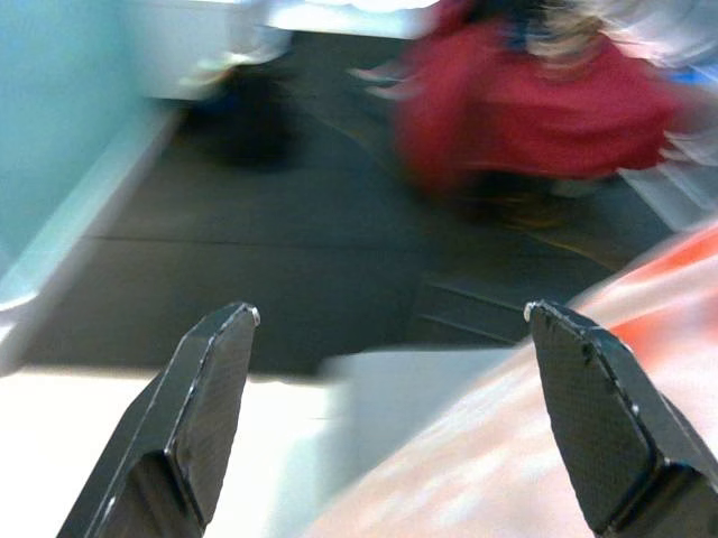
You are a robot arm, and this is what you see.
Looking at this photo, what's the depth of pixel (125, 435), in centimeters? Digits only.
6.8
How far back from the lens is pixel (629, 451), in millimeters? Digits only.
71
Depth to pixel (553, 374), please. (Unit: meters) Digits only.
0.100
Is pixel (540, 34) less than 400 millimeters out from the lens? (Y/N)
N
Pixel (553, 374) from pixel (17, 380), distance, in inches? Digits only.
46.1
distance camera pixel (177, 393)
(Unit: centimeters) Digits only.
7.3
